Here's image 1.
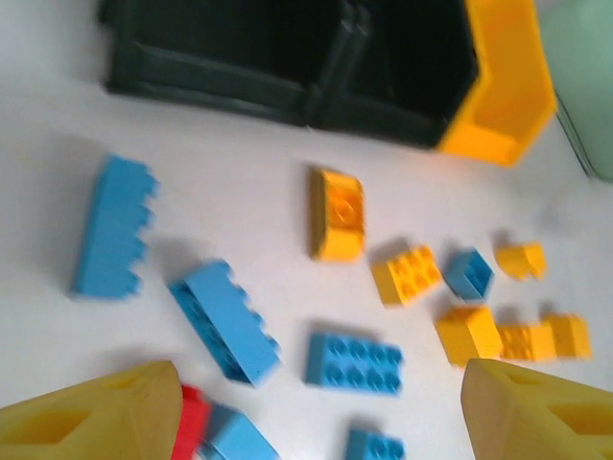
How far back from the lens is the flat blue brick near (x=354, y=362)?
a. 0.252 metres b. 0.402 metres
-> a. 0.252 metres
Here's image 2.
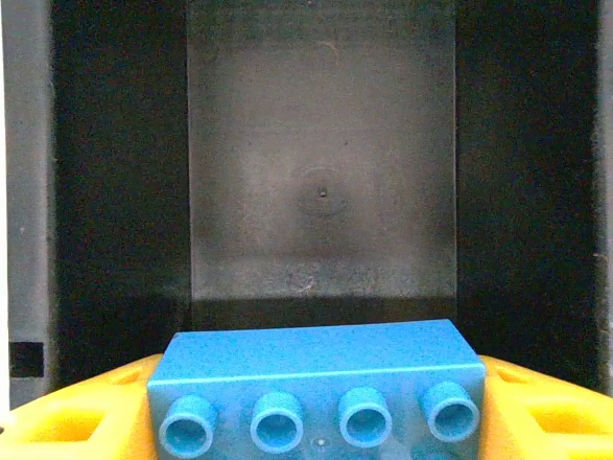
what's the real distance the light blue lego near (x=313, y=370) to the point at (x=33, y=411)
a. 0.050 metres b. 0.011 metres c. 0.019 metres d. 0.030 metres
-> a. 0.050 metres
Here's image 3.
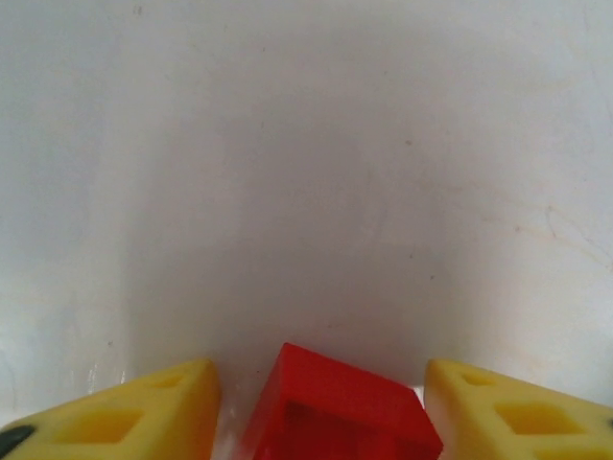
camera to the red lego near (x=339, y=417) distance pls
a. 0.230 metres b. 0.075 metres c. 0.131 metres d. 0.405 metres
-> b. 0.075 metres
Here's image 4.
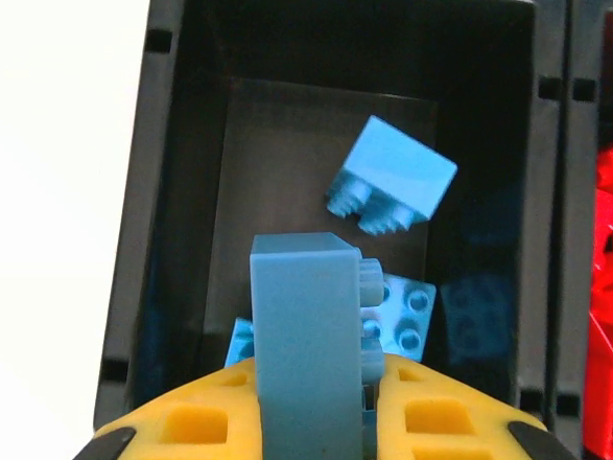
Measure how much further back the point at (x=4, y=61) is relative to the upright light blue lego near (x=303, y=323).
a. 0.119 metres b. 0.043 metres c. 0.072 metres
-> a. 0.119 metres
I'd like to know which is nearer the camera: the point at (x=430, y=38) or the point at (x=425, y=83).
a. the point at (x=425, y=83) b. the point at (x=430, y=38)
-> b. the point at (x=430, y=38)
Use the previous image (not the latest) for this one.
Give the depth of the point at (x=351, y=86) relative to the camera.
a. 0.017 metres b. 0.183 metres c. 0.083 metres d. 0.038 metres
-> c. 0.083 metres
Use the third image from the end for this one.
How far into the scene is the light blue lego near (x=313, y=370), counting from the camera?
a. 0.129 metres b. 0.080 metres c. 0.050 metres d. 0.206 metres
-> b. 0.080 metres
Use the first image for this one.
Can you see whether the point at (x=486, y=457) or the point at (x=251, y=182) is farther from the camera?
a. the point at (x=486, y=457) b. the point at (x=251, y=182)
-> b. the point at (x=251, y=182)
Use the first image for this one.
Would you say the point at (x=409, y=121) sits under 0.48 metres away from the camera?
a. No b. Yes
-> b. Yes
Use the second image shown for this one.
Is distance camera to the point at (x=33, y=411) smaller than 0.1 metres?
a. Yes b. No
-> a. Yes
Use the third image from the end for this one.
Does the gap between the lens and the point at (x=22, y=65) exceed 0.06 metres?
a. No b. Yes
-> b. Yes
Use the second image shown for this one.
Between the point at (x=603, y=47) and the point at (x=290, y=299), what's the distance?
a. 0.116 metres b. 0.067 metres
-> a. 0.116 metres
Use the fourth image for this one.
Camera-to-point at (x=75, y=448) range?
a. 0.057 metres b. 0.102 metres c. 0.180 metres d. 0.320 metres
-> c. 0.180 metres
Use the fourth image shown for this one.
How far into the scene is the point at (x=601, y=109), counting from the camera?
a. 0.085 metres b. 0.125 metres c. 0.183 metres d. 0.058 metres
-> c. 0.183 metres
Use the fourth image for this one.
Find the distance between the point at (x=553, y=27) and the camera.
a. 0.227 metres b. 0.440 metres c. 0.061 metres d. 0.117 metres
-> d. 0.117 metres
